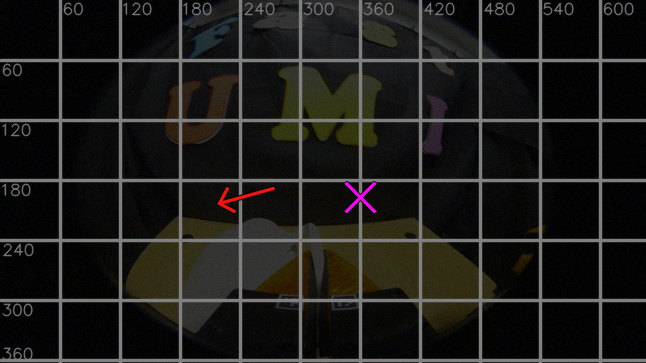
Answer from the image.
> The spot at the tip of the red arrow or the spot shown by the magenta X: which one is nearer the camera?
The spot at the tip of the red arrow
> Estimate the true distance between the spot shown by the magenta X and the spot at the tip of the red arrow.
Around 50.0cm
